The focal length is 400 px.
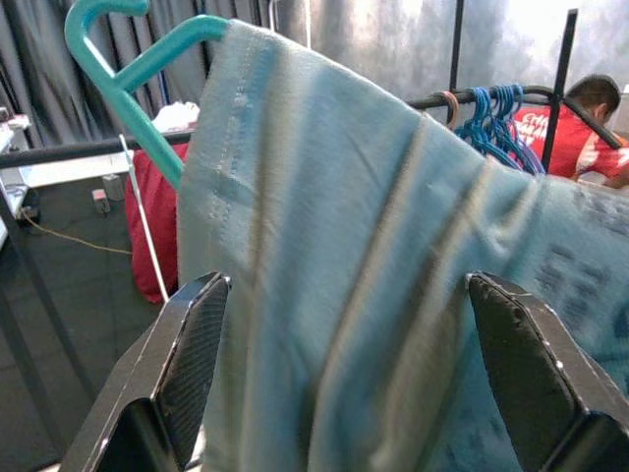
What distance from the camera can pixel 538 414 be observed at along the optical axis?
0.076 m

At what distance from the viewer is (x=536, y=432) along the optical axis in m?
0.077

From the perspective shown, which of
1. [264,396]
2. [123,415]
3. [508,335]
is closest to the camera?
[123,415]

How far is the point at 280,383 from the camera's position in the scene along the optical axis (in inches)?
4.35

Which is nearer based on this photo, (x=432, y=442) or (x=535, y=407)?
(x=535, y=407)

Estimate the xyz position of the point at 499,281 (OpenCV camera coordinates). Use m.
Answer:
(0.044, 0.011, 0.097)

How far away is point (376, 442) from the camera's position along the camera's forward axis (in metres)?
0.119

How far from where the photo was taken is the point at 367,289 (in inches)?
4.26

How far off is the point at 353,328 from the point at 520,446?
0.045 m

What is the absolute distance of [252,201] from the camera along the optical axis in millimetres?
111

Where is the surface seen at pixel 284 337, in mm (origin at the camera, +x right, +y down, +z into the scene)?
(-9, 28, 111)

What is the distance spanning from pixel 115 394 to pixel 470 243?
8.9cm

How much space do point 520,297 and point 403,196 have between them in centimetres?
3.9

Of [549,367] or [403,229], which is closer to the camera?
[549,367]

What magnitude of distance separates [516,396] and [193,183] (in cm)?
9.6

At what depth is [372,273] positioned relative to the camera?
0.109 metres

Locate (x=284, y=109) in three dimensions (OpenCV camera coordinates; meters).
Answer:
(-0.009, -0.036, 0.113)

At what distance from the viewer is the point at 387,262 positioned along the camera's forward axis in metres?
0.109

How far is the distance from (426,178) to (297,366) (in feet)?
0.205

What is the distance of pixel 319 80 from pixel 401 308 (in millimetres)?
72

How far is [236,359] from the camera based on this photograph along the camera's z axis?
116 mm

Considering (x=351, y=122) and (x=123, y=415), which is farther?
(x=351, y=122)

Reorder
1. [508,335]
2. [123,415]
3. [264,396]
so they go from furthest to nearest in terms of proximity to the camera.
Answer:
[264,396] > [508,335] > [123,415]
